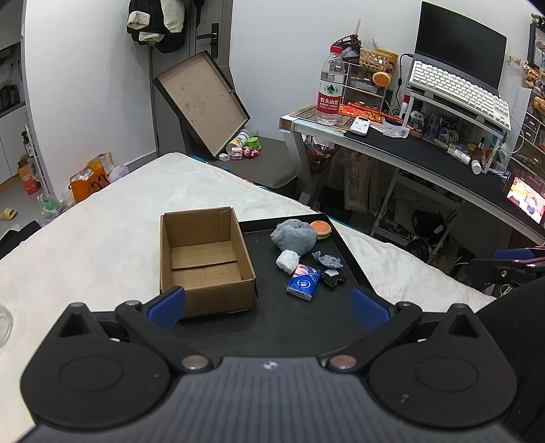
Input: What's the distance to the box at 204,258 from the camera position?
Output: roughly 0.531 m
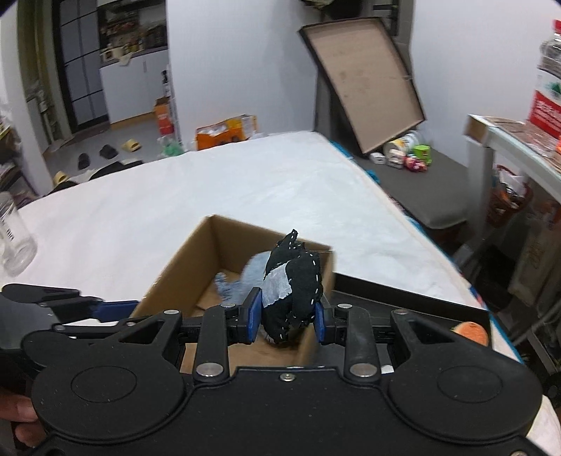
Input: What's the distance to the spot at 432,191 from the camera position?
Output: roughly 0.595 m
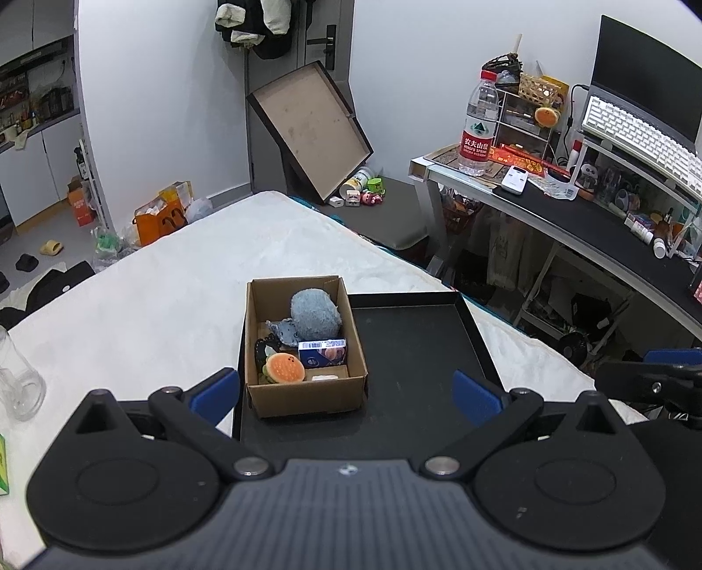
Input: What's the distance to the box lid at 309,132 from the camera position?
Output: roughly 0.945 m
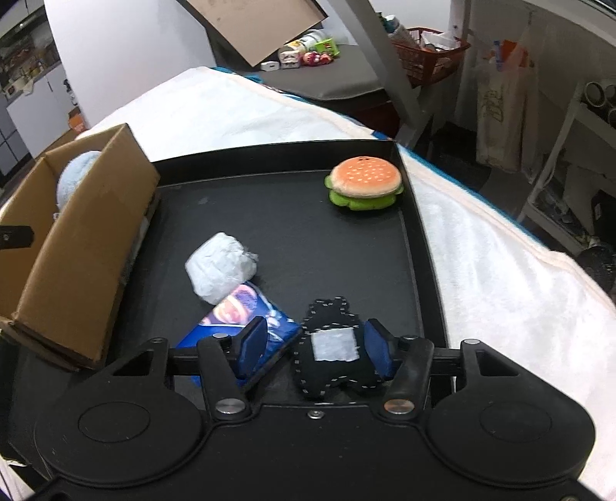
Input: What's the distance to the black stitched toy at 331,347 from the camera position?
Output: roughly 0.162 m
